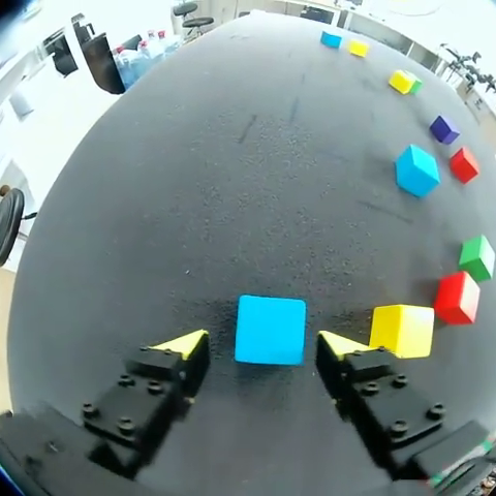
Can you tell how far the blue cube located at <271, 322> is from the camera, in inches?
Approximately 3.8 inches
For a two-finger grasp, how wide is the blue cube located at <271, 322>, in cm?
Approximately 3.1 centimetres
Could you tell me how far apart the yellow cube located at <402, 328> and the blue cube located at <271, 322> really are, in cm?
Approximately 7.3 centimetres
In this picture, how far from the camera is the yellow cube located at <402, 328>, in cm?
Approximately 9.5 centimetres
